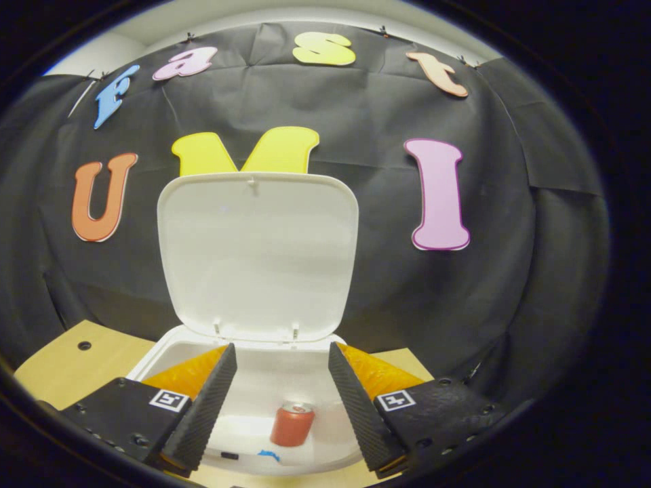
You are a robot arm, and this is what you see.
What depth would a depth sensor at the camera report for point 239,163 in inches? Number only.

16.1

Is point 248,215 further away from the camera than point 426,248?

No.

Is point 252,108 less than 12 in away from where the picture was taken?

No.

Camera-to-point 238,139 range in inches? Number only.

15.8

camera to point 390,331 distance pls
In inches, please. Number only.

20.2

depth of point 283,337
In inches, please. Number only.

8.5

